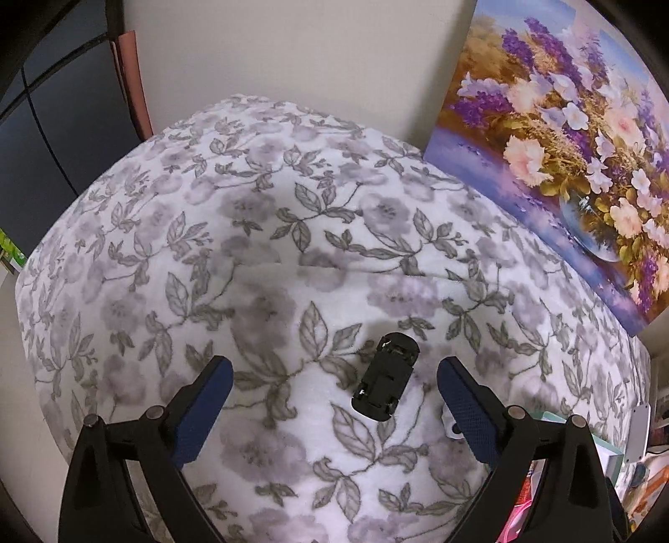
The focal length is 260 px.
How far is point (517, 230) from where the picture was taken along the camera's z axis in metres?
0.313

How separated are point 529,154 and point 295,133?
1.231ft

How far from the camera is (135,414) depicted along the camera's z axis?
0.164m

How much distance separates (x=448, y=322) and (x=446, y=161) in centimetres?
26.8

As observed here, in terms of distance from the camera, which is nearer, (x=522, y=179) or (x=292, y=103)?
(x=522, y=179)

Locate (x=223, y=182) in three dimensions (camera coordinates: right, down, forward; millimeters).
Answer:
(-150, -143, 307)

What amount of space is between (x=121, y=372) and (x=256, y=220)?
8.88 inches

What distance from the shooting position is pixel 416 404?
0.198 m

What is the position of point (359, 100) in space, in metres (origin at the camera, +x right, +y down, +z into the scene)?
(0.049, -0.354, 0.393)

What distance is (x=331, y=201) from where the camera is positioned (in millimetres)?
300

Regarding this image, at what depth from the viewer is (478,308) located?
0.246m

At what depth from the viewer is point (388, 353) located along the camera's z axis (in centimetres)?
19.8

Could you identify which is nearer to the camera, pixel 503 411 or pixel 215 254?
pixel 503 411

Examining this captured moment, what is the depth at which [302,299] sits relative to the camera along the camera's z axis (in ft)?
0.769

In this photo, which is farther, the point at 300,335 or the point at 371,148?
the point at 371,148

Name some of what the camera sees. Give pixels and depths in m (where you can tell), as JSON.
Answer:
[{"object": "flower painting", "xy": [586, 155]}, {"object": "floral cloth", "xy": [259, 259], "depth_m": 0.252}, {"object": "small black toy car", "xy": [387, 382], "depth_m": 0.183}]

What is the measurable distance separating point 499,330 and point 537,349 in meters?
0.066

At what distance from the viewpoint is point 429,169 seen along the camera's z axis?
0.355m
